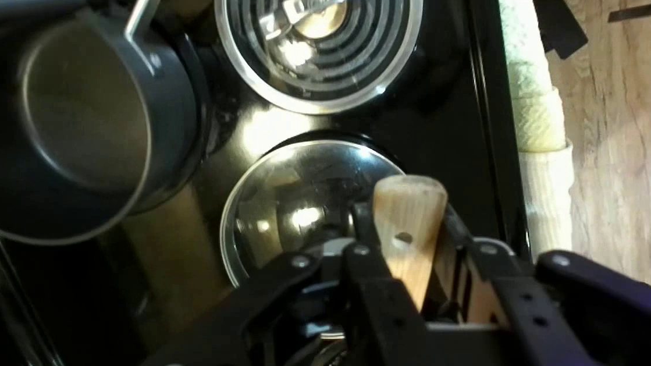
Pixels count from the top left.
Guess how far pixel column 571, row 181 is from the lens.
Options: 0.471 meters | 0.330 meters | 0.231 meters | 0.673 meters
0.471 meters

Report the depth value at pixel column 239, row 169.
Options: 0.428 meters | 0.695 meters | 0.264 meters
0.428 meters

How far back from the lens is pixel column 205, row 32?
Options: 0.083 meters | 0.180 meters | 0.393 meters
0.393 meters

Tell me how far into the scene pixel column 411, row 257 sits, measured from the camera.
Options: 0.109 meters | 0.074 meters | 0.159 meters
0.159 meters

